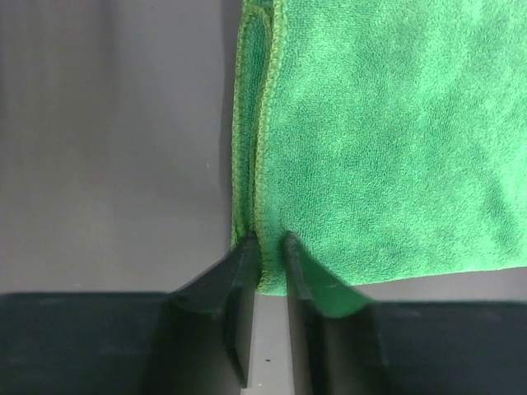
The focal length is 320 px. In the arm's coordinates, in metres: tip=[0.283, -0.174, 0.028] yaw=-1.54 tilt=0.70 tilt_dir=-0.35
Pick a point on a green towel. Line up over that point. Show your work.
Green towel: at (380, 131)
Where the gripper would land: (269, 239)
Error right in the picture ≈ 0.055 m
Error up in the picture ≈ 0.048 m
Picture right, in the arm's axes = (cos(yaw), sin(yaw)) = (cos(-1.54), sin(-1.54)) = (0.031, -1.000)
Picture up, in the arm's axes = (-sin(yaw), cos(yaw)) = (1.000, 0.031)
Move = error right × picture right + error up × picture up = 0.055 × (0.031, -1.000) + 0.048 × (1.000, 0.031) = (0.050, -0.054) m
Goal = tip + move = (0.283, -0.174) + (0.050, -0.054) = (0.333, -0.228) m
Distance to move = √(0.050² + (-0.054)²) = 0.074 m
Already lined up (within 0.02 m)? 0.074 ≥ 0.02, so no
